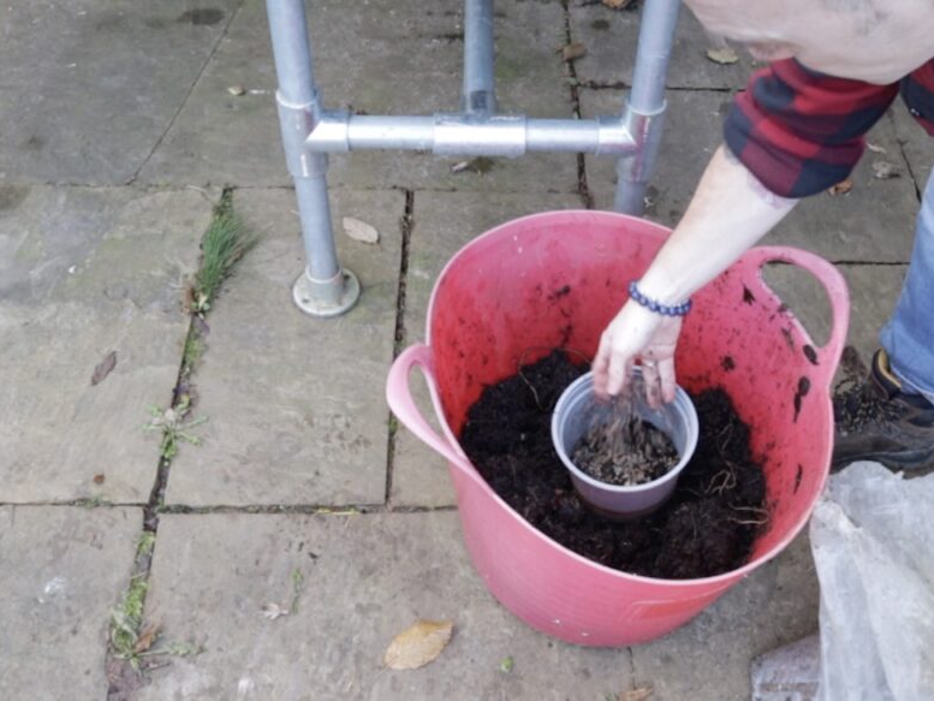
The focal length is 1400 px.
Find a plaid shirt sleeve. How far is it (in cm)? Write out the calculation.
Pixel: (803, 128)
Edge pixels: (727, 146), (890, 104)
Size in the image = √((890 − 727)² + (146 − 104)²) = 168 px
Actual size ≈ 15.2 cm
Distance = focal length × actual size ÷ size in the image = 1400 × 15.2 ÷ 168 = 126.7 cm
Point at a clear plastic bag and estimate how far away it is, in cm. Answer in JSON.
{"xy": [922, 598], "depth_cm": 140.8}
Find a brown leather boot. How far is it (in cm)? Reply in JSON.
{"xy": [884, 421], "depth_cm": 166.6}
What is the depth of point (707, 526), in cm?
148.9
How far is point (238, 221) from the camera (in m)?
1.856
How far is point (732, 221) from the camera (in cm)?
129.6
